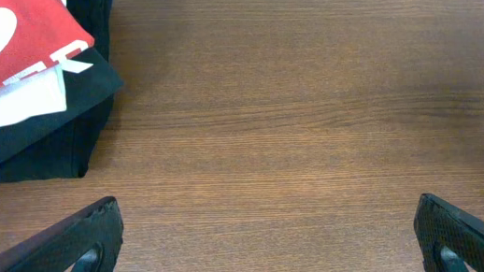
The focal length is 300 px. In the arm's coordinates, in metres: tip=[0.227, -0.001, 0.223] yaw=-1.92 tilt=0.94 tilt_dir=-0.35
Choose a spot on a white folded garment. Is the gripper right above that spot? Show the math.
White folded garment: pixel (18, 104)
Where the gripper would land: (268, 247)
Error right in the image ≈ -0.223 m
Error up in the image ≈ 0.106 m
Image right, in the arm's axes = (cos(yaw), sin(yaw)) = (cos(-1.92), sin(-1.92)) = (-0.342, -0.940)
Image up, in the arm's axes = (-sin(yaw), cos(yaw)) = (0.940, -0.342)
Move = error right × image right + error up × image up = -0.223 × (-0.342, -0.940) + 0.106 × (0.940, -0.342) = (0.176, 0.173) m
New position = tip + move = (0.227, -0.001) + (0.176, 0.173) = (0.403, 0.172) m
Length of the move = √(0.176² + 0.173²) = 0.247 m
Lined up (within 0.02 m)? 0.247 ≥ 0.02, so no
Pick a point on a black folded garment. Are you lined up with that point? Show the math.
Black folded garment: pixel (74, 118)
Where the gripper would land: (268, 247)
Error right in the image ≈ -0.196 m
Error up in the image ≈ 0.112 m
Image right, in the arm's axes = (cos(yaw), sin(yaw)) = (cos(-1.92), sin(-1.92)) = (-0.342, -0.940)
Image up, in the arm's axes = (-sin(yaw), cos(yaw)) = (0.940, -0.342)
Move = error right × image right + error up × image up = -0.196 × (-0.342, -0.940) + 0.112 × (0.940, -0.342) = (0.172, 0.146) m
New position = tip + move = (0.227, -0.001) + (0.172, 0.146) = (0.399, 0.145) m
Length of the move = √(0.172² + 0.146²) = 0.226 m
Lined up (within 0.02 m)? 0.226 ≥ 0.02, so no
